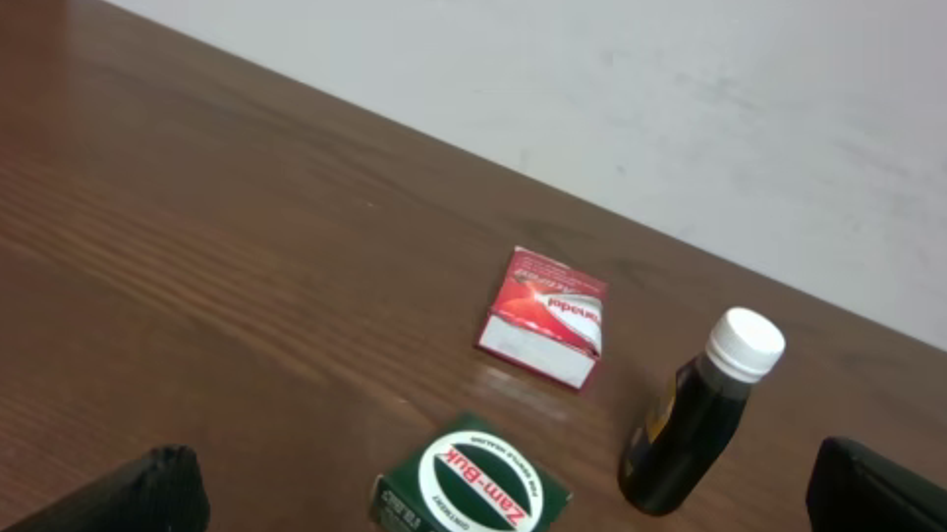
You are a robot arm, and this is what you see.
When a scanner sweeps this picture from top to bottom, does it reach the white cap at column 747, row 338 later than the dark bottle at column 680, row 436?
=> No.
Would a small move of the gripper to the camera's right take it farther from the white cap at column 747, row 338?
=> No.
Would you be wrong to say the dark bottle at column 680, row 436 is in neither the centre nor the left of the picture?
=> No.
